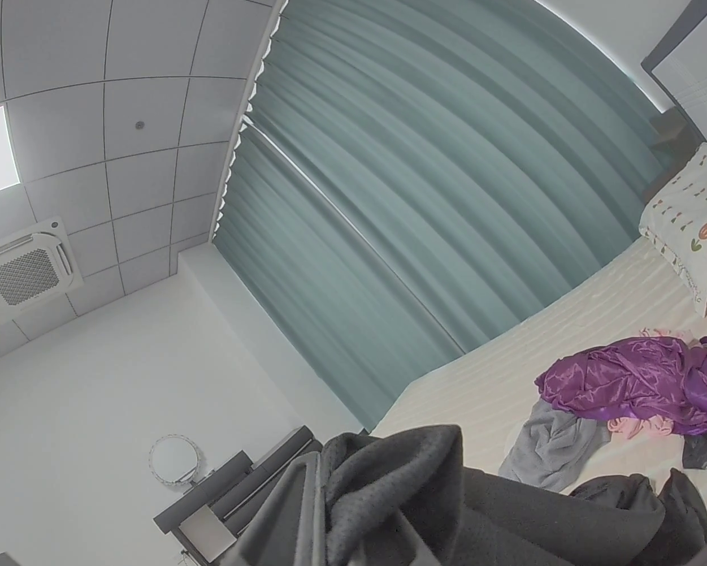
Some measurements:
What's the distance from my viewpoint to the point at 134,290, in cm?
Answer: Looks like 283.8 centimetres.
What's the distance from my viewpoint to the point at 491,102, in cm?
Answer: Looks like 129.6 centimetres.
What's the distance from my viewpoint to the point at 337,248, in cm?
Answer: Looks like 223.5 centimetres.
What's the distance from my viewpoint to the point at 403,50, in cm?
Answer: Looks like 141.2 centimetres.
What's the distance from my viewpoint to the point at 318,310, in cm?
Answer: Looks like 263.7 centimetres.
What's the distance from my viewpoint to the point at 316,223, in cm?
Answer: Looks like 226.0 centimetres.
